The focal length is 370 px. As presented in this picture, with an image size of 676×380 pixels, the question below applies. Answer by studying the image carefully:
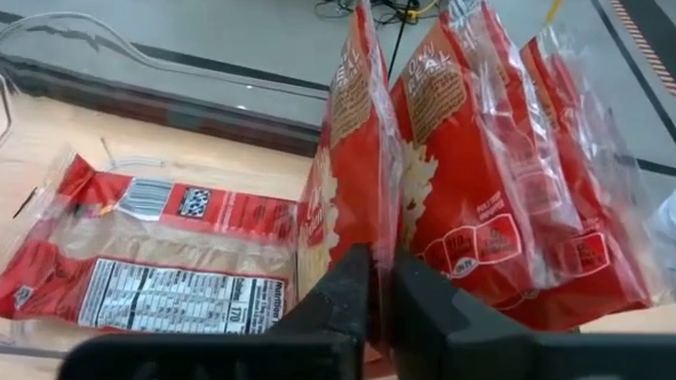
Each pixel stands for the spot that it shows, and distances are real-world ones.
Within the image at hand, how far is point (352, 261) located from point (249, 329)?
0.14 metres

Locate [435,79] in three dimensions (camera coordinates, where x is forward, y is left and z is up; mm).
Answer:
(125, -33, 37)

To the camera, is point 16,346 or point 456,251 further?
point 16,346

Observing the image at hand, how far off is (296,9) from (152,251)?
2.05 m

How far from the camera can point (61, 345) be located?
0.632 ft

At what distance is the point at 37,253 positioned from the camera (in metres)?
0.19

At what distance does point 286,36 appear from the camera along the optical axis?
1844mm

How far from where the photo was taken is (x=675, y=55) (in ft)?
7.92

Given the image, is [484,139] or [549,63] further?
[549,63]

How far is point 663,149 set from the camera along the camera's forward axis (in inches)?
71.15

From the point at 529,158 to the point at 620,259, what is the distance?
0.03m

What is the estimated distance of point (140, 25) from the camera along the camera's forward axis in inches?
66.64

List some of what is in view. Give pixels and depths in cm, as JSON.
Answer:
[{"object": "upright popcorn bag", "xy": [350, 181], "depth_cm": 10.9}, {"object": "flat bag", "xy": [162, 266], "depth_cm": 20.4}]

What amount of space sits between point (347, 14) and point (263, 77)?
0.74 meters

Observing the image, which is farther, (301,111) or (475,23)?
(301,111)

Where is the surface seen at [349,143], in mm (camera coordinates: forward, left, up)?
(111, -3, 14)

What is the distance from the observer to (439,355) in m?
0.06

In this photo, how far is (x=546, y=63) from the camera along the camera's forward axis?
0.456 feet
